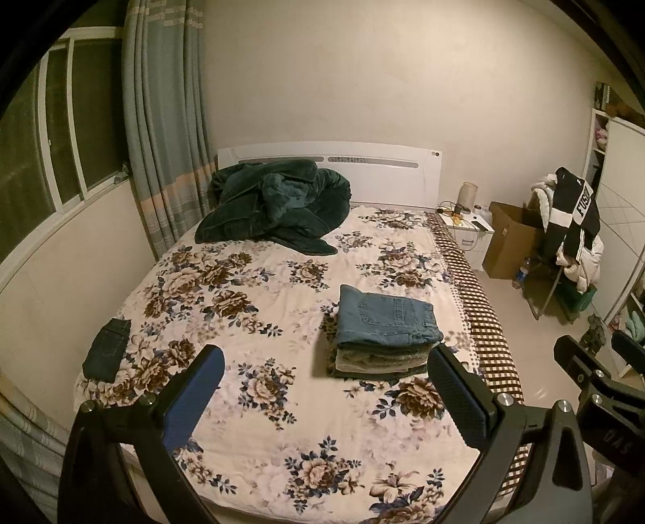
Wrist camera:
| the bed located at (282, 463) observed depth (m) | 0.52 |
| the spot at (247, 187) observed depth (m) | 1.43 |
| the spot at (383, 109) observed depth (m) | 1.51 |
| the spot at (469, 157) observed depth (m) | 1.60 |
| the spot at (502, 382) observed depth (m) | 0.63 |
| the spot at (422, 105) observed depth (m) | 1.43 |
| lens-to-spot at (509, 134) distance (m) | 1.38 |
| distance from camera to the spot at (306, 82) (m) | 1.44 |
